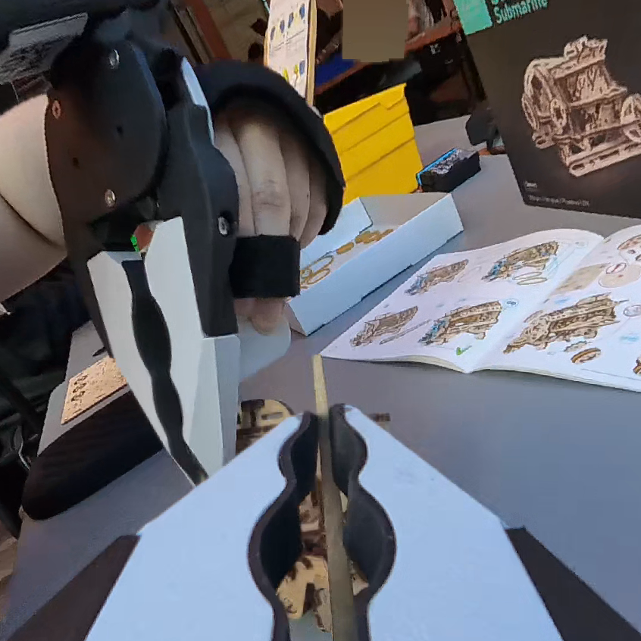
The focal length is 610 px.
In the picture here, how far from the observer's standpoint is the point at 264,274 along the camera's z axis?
0.23 metres

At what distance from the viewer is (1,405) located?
1199 millimetres

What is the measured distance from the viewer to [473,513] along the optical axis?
0.09 m

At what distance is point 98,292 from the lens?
0.844ft

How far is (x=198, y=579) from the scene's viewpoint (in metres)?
0.08

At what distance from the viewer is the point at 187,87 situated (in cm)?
22.6
